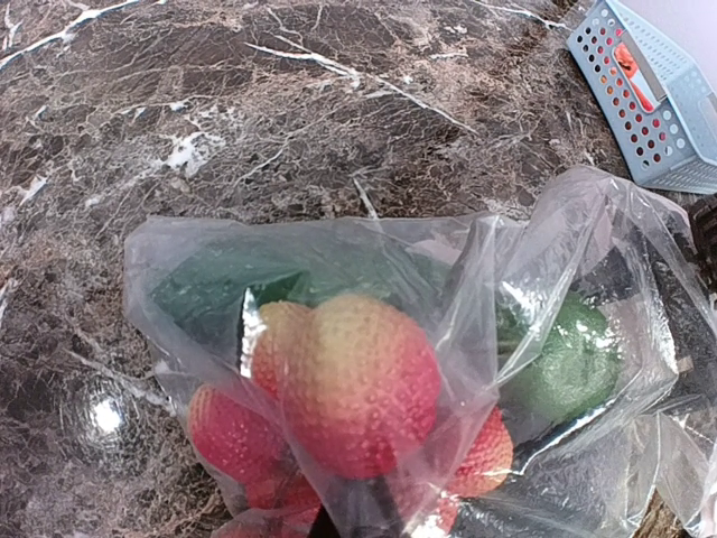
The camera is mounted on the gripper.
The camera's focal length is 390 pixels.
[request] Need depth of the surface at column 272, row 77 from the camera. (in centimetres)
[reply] 21.6 centimetres.
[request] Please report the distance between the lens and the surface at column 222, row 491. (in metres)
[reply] 0.148 metres.
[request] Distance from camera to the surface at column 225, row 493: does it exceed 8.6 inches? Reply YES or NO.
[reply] NO.
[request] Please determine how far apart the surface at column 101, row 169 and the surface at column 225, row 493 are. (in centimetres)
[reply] 17.4 centimetres.
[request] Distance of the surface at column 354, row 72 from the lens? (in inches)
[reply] 9.3 inches.
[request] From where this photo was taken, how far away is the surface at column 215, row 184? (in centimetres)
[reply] 18.8 centimetres.
